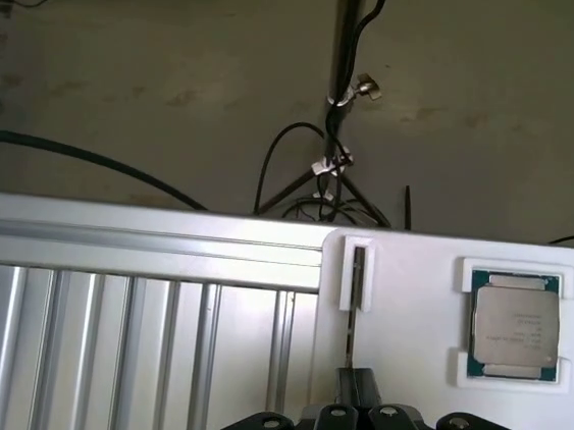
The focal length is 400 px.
1. I'm about to grab the processor chip. How wide is it? (Unit: meters) Reply in plain English.
I'd estimate 0.044m.
2. Could you estimate how far the processor chip is from the camera? (Unit: meters) Reply in plain English.
I'd estimate 0.198m.
